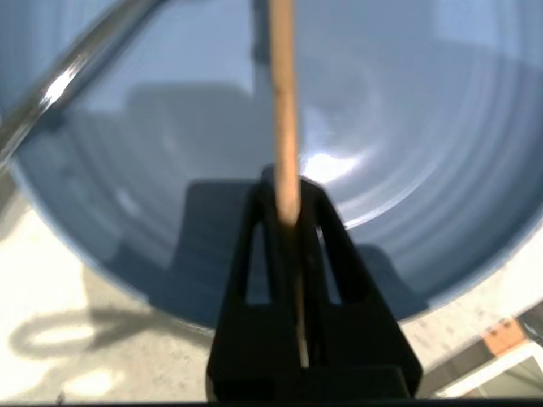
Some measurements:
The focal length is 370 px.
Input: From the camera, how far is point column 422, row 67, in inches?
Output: 5.4 inches
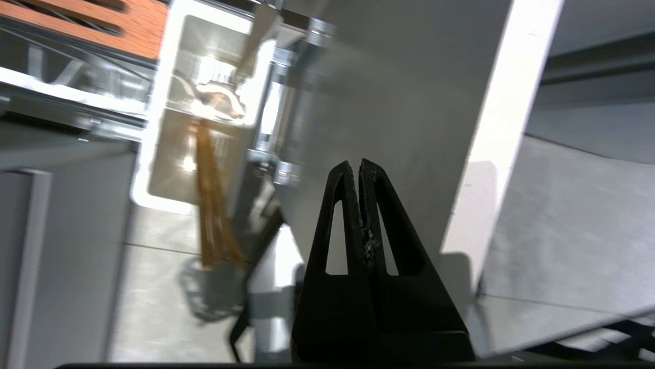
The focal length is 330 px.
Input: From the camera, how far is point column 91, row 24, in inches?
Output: 10.8 inches
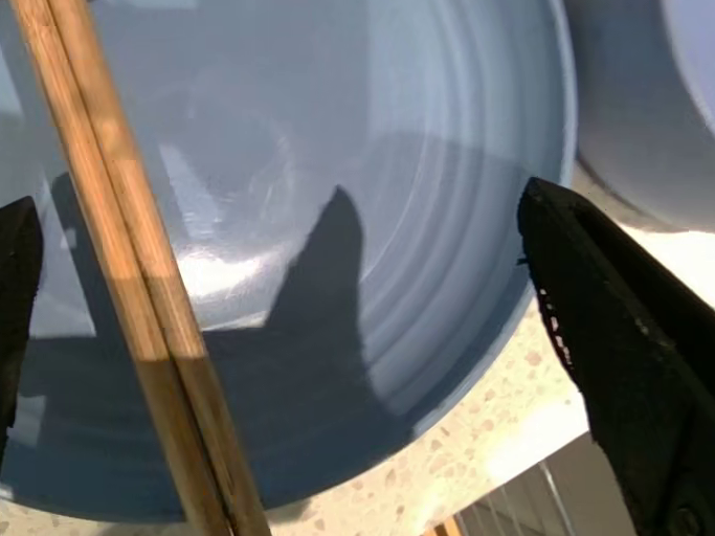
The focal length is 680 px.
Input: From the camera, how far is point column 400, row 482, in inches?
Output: 7.6 inches
